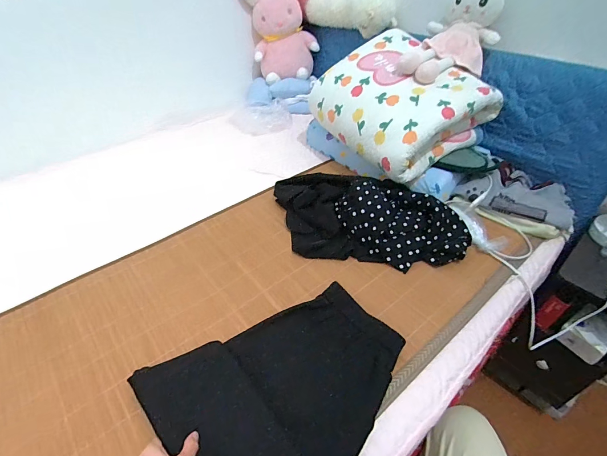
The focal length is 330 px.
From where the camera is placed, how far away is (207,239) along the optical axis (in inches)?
31.08

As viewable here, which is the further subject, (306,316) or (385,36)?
(385,36)

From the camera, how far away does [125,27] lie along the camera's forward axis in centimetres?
99.1

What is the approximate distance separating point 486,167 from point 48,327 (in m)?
1.015

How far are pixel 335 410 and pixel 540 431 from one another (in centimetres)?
95.2

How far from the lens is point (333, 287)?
624 mm

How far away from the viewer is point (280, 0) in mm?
1165

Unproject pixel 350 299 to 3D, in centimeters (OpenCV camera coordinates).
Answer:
(8.7, 13.2, 61.4)

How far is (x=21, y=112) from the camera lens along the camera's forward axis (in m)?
0.984

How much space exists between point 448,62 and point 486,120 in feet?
0.606

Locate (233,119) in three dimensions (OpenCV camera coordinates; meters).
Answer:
(-0.258, -0.401, 1.230)

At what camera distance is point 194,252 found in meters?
0.763

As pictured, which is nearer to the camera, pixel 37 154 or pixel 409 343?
pixel 409 343

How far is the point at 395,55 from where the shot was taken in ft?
2.944

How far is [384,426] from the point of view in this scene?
1.664ft

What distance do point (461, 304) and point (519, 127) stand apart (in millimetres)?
565

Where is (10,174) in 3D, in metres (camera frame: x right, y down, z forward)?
(-0.921, -0.170, 1.047)

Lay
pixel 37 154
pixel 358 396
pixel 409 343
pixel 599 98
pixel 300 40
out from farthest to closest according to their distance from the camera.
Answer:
pixel 300 40 > pixel 37 154 > pixel 599 98 > pixel 409 343 > pixel 358 396

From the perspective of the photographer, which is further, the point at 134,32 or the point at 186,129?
the point at 186,129

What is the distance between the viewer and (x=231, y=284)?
27.24 inches

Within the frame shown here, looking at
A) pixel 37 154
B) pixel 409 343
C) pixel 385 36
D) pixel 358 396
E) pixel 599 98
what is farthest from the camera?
pixel 37 154

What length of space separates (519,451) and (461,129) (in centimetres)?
102.9

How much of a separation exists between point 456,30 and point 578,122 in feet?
1.258
